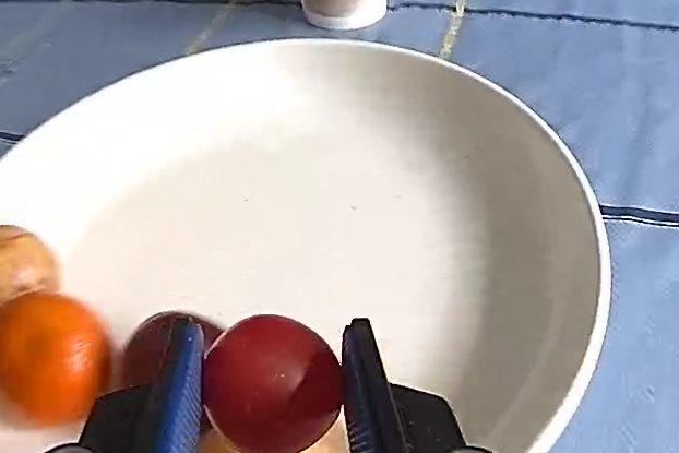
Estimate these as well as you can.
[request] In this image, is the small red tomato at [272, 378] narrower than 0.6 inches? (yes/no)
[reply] No
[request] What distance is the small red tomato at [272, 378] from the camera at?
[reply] Approximately 4.6 inches
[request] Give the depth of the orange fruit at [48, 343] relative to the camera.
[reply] Approximately 7.9 inches
